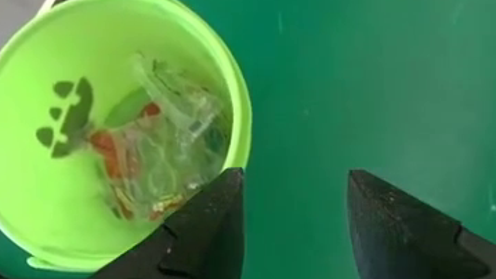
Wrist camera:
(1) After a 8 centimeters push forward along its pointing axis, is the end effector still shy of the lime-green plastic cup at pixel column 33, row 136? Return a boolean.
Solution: True
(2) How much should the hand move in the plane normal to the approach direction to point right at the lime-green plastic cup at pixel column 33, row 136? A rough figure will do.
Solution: 15 centimeters to the left, 6 centimeters down
